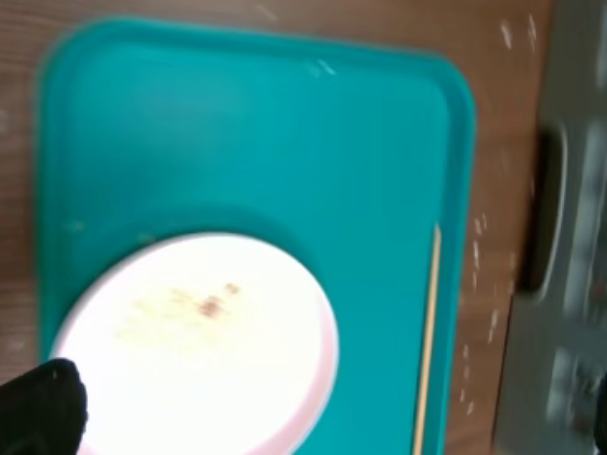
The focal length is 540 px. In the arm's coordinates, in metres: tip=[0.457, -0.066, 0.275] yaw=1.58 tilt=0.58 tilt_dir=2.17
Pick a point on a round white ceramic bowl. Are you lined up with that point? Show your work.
Round white ceramic bowl: at (199, 335)
Spot straight below the gripper: (130, 195)
Gap right in the picture ≈ 0.039 m
Gap up in the picture ≈ -0.097 m
Picture right, in the arm's axes = (cos(yaw), sin(yaw)) = (cos(1.58), sin(1.58)) = (-0.009, 1.000)
Picture up, in the arm's axes = (-sin(yaw), cos(yaw)) = (-1.000, -0.009)
Move = gap right × picture right + gap up × picture up = 0.039 × (-0.009, 1.000) + (-0.097) × (-1.000, -0.009) = (0.097, 0.040) m
Target = tip + move = (0.457, -0.066) + (0.097, 0.040) = (0.554, -0.026) m
Length of the move = √(0.097² + 0.040²) = 0.105 m
Lined up (within 0.02 m)? 0.105 ≥ 0.02, so no
